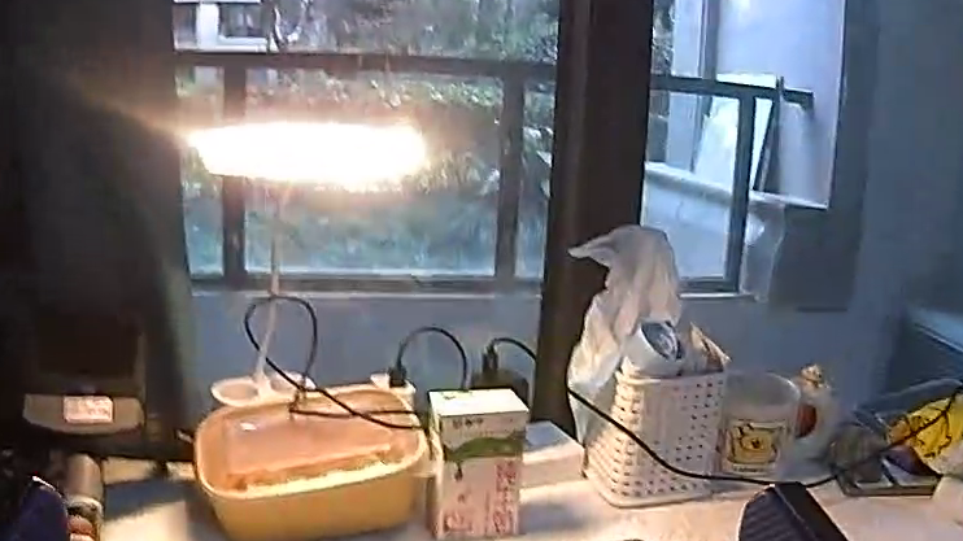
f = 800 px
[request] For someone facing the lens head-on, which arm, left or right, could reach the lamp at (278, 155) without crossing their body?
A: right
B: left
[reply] A
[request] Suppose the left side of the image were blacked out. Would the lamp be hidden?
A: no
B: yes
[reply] B
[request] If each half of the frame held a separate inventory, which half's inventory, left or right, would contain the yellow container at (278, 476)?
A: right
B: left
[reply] B
